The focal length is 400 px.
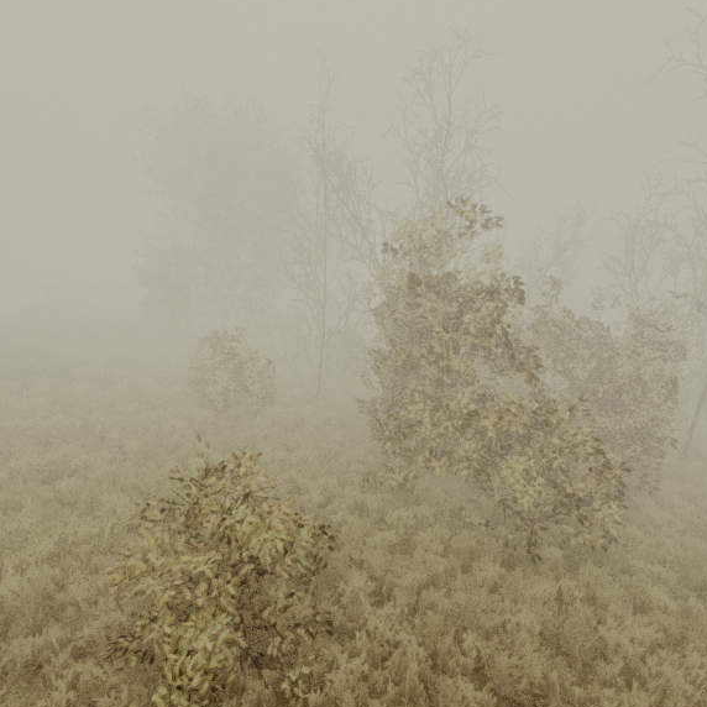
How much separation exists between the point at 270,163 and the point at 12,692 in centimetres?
2507

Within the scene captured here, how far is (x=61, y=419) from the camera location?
1062 centimetres

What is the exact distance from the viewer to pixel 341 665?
14.9 feet

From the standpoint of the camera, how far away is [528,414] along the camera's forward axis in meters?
7.25

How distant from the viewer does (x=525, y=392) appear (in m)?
11.0

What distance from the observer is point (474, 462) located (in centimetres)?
776

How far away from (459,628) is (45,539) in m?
6.20

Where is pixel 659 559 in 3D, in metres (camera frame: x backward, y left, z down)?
(-7.98, -6.39, 4.29)

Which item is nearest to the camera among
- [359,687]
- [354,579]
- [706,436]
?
[359,687]

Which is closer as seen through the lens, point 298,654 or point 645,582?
point 298,654

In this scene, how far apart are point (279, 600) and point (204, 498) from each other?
1.34 meters

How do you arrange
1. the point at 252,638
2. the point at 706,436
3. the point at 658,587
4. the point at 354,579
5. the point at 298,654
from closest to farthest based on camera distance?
the point at 298,654 → the point at 252,638 → the point at 354,579 → the point at 658,587 → the point at 706,436

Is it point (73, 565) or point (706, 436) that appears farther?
point (706, 436)

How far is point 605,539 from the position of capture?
7.88 meters

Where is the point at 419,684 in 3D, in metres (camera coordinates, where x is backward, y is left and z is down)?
(-4.95, -0.85, 4.21)

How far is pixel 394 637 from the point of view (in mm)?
5559

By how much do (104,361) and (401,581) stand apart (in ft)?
53.2

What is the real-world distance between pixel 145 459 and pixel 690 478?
1532cm

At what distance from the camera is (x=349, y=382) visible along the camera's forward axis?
743 inches

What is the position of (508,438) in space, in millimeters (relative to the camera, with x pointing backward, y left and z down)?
(-7835, -3134, 1708)

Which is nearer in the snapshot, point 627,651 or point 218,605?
point 218,605

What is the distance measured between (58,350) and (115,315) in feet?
48.8
